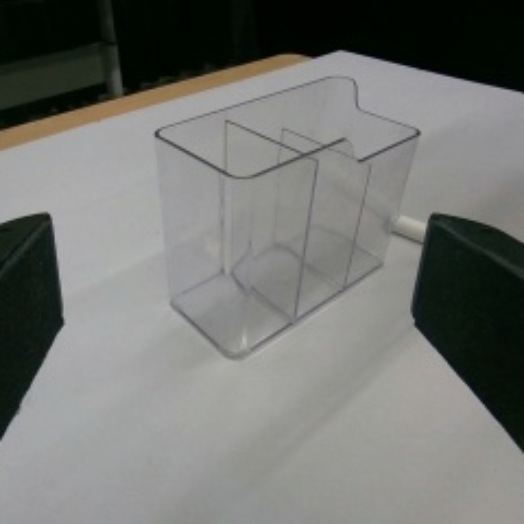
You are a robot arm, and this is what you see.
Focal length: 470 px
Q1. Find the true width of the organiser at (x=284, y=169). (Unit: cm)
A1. The organiser at (x=284, y=169): about 13.3 centimetres.

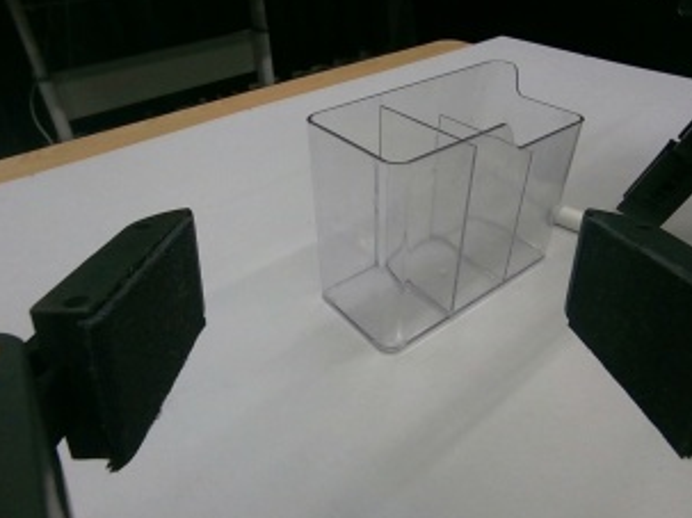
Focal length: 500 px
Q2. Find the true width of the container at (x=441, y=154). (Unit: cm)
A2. The container at (x=441, y=154): about 13.1 centimetres.

